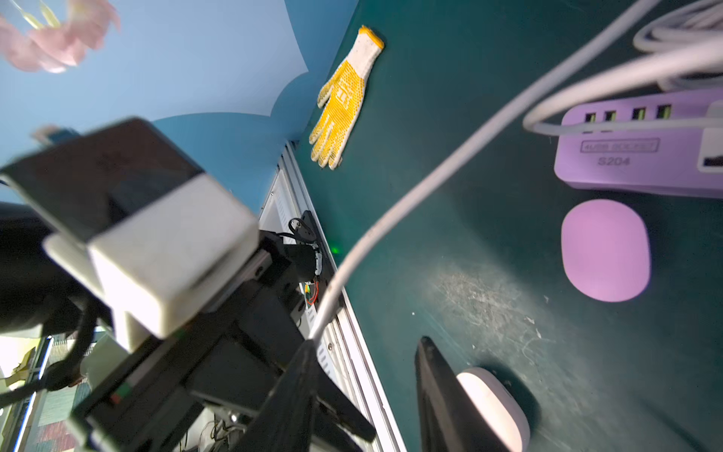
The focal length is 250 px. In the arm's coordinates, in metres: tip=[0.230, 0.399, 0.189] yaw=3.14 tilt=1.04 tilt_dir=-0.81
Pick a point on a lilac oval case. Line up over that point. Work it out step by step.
Lilac oval case: at (606, 247)
Spot straight below the gripper: (528, 311)
Offset right in the image ≈ 0.056 m
Offset up in the image ≈ 0.043 m
Image right, in the arm's axes = (cos(yaw), sin(yaw)) = (cos(3.14), sin(3.14)) = (-1.000, 0.002)
Image up, in the arm's axes = (-sin(yaw), cos(yaw)) = (-0.002, -1.000)
Move = offset right * image right + offset up * image up = 0.056 * (-1.000, 0.002) + 0.043 * (-0.002, -1.000) = (-0.056, -0.043) m
Target = tip + move = (0.230, 0.399) + (-0.056, -0.043) = (0.174, 0.356) m
Distance to move = sqrt((-0.056)^2 + (-0.043)^2) = 0.071 m
Lined up to begin with (within 0.02 m)? 0.071 >= 0.02, so no
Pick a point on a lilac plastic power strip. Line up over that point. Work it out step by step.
Lilac plastic power strip: at (626, 151)
Spot straight below the gripper: (528, 311)
Offset right in the image ≈ 0.073 m
Offset up in the image ≈ 0.094 m
Image right, in the arm's axes = (cos(yaw), sin(yaw)) = (cos(3.14), sin(3.14)) = (-1.000, 0.002)
Image up, in the arm's axes = (-sin(yaw), cos(yaw)) = (-0.002, -1.000)
Move = offset right * image right + offset up * image up = 0.073 * (-1.000, 0.002) + 0.094 * (-0.002, -1.000) = (-0.073, -0.094) m
Target = tip + move = (0.230, 0.399) + (-0.073, -0.094) = (0.157, 0.305) m
Distance to move = sqrt((-0.073)^2 + (-0.094)^2) = 0.119 m
Lined up to begin with (within 0.02 m)? 0.119 >= 0.02, so no
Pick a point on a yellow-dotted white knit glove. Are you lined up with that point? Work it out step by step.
Yellow-dotted white knit glove: at (342, 91)
Spot straight below the gripper: (528, 311)
Offset right in the image ≈ -0.241 m
Offset up in the image ≈ 0.312 m
Image right, in the arm's axes = (cos(yaw), sin(yaw)) = (cos(3.14), sin(3.14)) = (-1.000, 0.002)
Image up, in the arm's axes = (-sin(yaw), cos(yaw)) = (-0.002, -1.000)
Move = offset right * image right + offset up * image up = -0.241 * (-1.000, 0.002) + 0.312 * (-0.002, -1.000) = (0.240, -0.312) m
Target = tip + move = (0.230, 0.399) + (0.240, -0.312) = (0.470, 0.087) m
Distance to move = sqrt(0.240^2 + (-0.312)^2) = 0.394 m
Lined up (within 0.02 m)? 0.394 >= 0.02, so no
